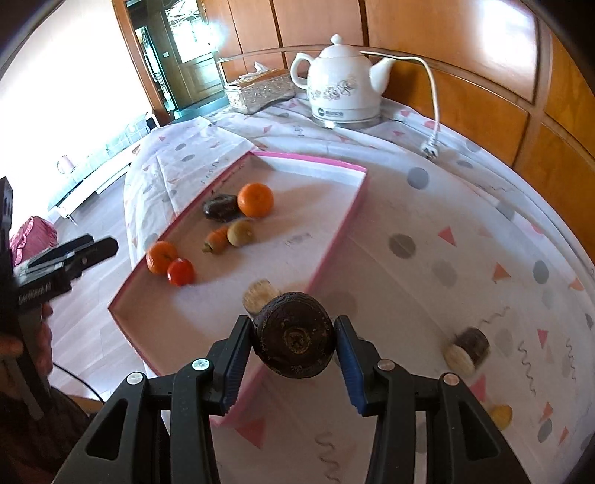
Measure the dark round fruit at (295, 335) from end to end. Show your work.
Real size ≈ 4.0 cm
Endpoints: (266, 365), (323, 307)
Size in pixels = √((323 − 266)² + (365 − 307)²) = 81 px
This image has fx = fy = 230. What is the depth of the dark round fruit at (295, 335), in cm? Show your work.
Distance = focal length × real size / size in pixels = 230 × 4.0 / 81 = 11.4 cm
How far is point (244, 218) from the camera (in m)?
0.268
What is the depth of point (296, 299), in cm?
11.1
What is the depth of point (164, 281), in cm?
23.7
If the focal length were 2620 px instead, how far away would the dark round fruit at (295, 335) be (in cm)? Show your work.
Distance = focal length × real size / size in pixels = 2620 × 4.0 / 81 = 129.4 cm
